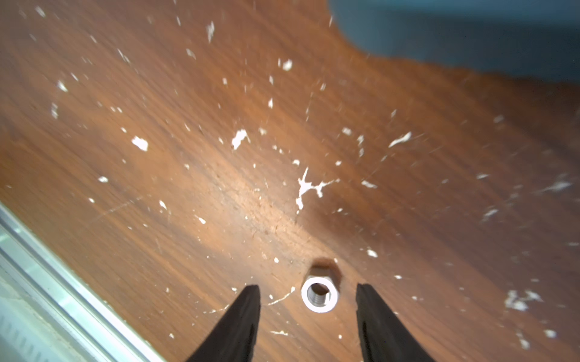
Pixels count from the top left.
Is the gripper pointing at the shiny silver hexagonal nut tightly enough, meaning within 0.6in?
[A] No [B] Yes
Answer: A
